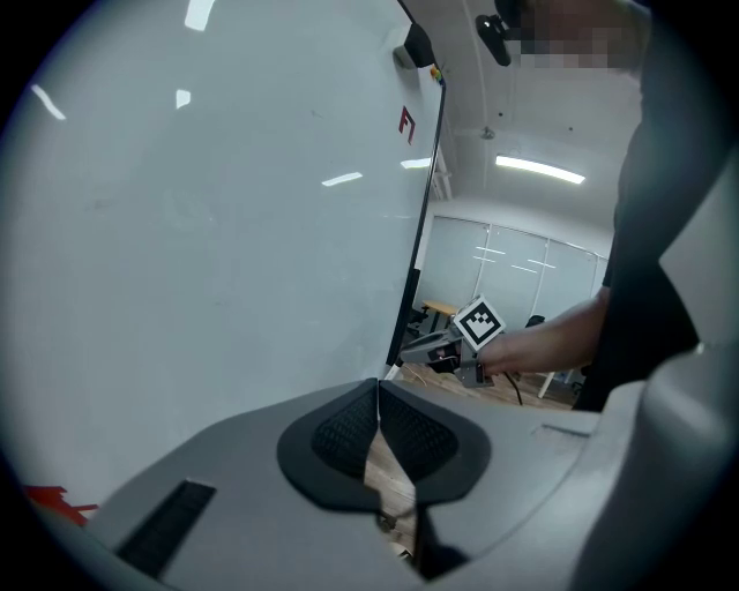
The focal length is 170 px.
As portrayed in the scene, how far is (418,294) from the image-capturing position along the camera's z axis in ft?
11.377

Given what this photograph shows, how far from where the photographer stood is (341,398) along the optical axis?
0.082 metres

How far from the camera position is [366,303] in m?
0.276

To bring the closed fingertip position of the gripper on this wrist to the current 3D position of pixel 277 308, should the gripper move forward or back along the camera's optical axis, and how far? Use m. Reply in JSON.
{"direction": "forward", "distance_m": 0.042}

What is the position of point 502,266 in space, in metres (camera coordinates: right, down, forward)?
(2.386, -0.524, 2.720)

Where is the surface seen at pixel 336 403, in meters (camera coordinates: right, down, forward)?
(-0.017, 0.054, 0.077)

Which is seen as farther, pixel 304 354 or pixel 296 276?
pixel 304 354

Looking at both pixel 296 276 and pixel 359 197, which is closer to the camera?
pixel 296 276

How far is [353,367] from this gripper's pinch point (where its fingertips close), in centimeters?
20.6

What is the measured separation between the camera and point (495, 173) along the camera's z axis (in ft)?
8.271

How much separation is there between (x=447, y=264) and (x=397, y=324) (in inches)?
125.58

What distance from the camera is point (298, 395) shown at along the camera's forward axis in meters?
0.199

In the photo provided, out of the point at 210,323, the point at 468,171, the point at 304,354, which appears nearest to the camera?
the point at 210,323

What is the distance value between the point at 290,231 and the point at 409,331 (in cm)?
334.1

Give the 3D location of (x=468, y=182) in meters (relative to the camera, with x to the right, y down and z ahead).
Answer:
(1.933, -2.249, 2.884)

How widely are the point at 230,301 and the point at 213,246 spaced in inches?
1.74

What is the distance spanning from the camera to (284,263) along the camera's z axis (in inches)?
5.77

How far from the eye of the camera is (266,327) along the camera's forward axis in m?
0.146

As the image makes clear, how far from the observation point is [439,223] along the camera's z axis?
322.3 cm

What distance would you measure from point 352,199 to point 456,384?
2430mm

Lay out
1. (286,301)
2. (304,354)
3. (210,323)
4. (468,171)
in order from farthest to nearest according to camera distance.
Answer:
(468,171), (304,354), (286,301), (210,323)

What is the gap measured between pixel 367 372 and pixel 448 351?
0.170m

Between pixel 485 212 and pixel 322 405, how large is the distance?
386.6 centimetres

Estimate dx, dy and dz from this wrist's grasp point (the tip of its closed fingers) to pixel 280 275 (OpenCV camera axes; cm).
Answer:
(-9.0, -7.1, 3.6)

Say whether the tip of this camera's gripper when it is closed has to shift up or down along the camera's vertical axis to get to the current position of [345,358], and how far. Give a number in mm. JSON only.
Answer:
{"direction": "down", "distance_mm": 49}

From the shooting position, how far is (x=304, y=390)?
0.206m

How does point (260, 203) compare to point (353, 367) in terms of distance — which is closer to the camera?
point (260, 203)
